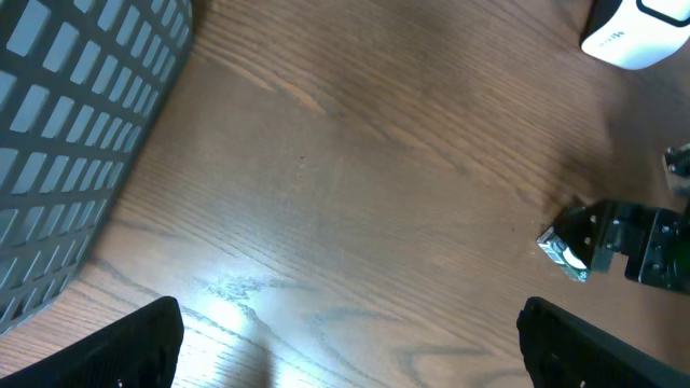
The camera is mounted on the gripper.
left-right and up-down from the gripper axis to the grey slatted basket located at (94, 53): 15.4 cm left, then 5.7 cm up
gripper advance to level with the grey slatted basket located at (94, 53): 15.5 cm
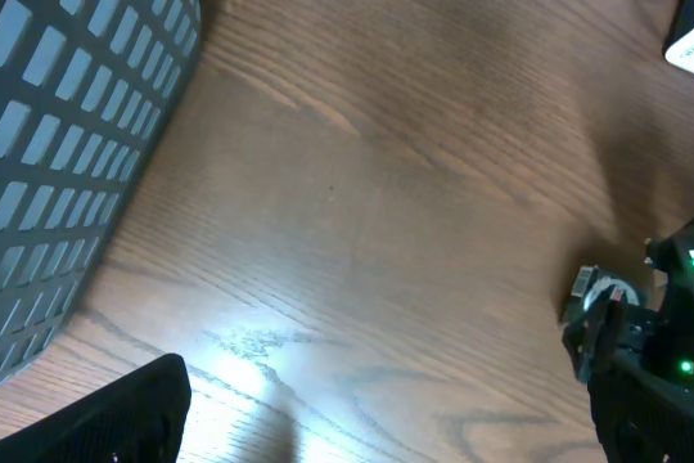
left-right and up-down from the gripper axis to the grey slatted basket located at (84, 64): 15.4 cm left, then 5.6 cm up
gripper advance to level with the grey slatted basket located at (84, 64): 15.6 cm
